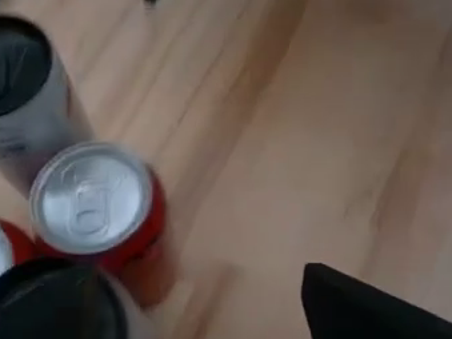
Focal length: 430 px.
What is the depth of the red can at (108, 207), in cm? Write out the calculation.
Actual size ≈ 6.1 cm
Endpoints: (32, 186), (164, 224)
Size in pixels = √((164 - 32)² + (224 - 186)²) = 137 px
Depth = focal length · actual size / size in pixels = 430 · 6.1 / 137 = 19.1 cm
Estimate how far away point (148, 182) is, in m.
0.188
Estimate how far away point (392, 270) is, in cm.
28.2
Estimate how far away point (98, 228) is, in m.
0.180
